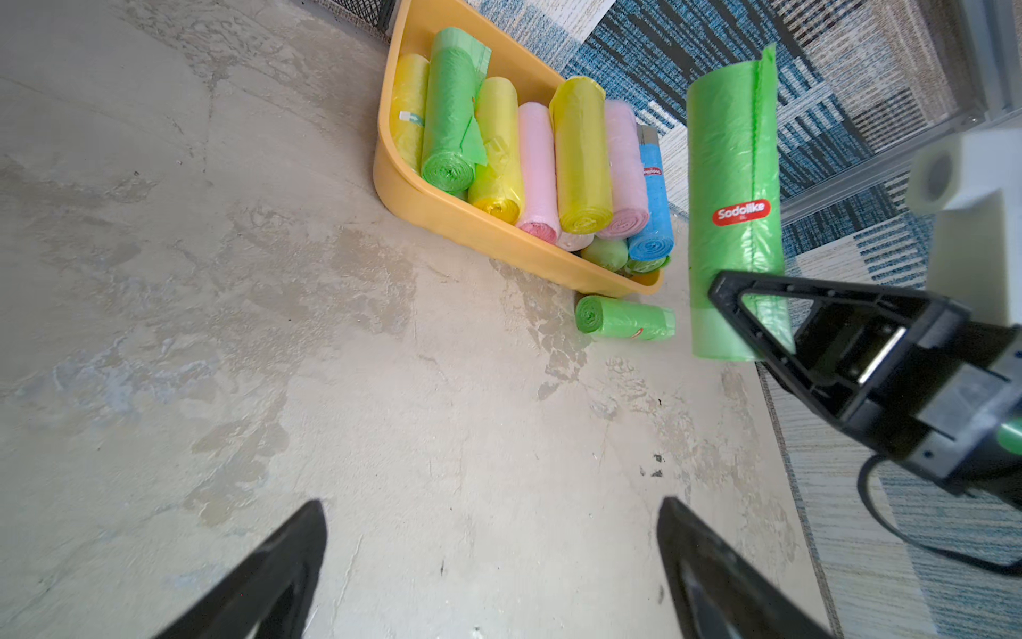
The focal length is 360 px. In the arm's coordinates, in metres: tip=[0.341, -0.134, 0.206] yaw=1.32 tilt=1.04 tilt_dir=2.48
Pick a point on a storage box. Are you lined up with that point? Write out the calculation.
Storage box: at (469, 222)
Where the gripper would land if lowered straight down: (336, 500)
Offset right in the picture ≈ 0.056 m
Offset up in the picture ≈ 0.193 m
Picture right, in the arm's axes = (cos(yaw), sin(yaw)) = (cos(1.32), sin(1.32)) = (0.248, 0.969)
Picture up, in the arm's axes = (-sin(yaw), cos(yaw)) = (-0.969, 0.248)
Move = offset right * picture right + offset up * picture up = 0.056 * (0.248, 0.969) + 0.193 * (-0.969, 0.248) = (-0.173, 0.102) m
New position = tip + move = (0.341, -0.134) + (-0.173, 0.102) = (0.168, -0.032) m
Distance to move = sqrt((-0.173)^2 + 0.102^2) = 0.201 m
Lined up (within 0.02 m)? 0.201 >= 0.02, so no
